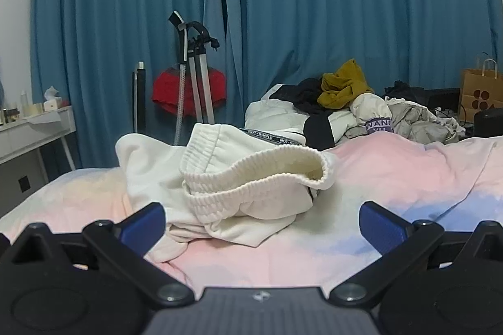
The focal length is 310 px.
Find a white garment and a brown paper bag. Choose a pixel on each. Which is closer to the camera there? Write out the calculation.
White garment: at (231, 186), depth ≈ 35.5 cm
Brown paper bag: at (483, 89), depth ≈ 128.8 cm
Depths: 35.5 < 128.8
Closer to the camera: white garment
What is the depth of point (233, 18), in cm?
155.9
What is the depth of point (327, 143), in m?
1.09
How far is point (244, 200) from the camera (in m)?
0.35
